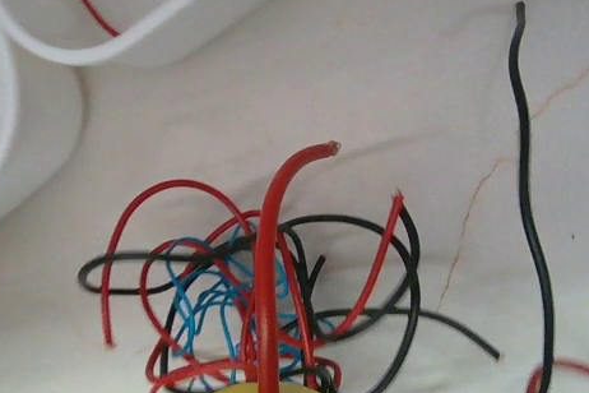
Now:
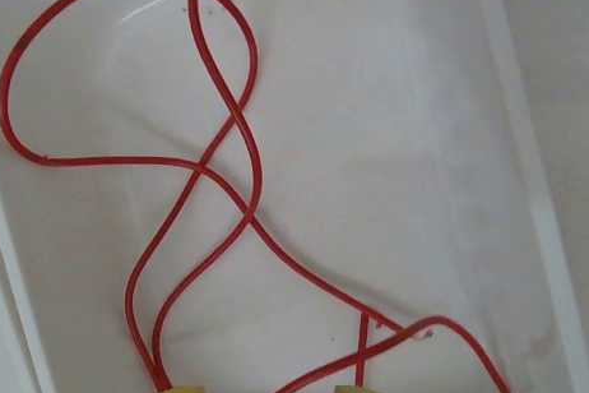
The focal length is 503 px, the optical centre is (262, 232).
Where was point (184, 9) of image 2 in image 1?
out of view
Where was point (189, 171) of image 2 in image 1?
out of view
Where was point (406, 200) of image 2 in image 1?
out of view
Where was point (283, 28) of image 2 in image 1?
out of view
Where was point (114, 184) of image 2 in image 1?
out of view
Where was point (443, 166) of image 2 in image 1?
out of view
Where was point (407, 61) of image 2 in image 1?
out of view
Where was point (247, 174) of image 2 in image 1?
out of view
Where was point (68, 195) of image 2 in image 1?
out of view
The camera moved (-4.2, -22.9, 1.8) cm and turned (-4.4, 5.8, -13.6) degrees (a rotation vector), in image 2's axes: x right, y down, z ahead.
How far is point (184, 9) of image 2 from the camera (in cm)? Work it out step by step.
Match in image 1: out of view, so can't triangulate
Depth by eye ~ 19.9 cm
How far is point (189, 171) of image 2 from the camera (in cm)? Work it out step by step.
Match in image 1: out of view, so can't triangulate
Depth by eye ~ 21.0 cm
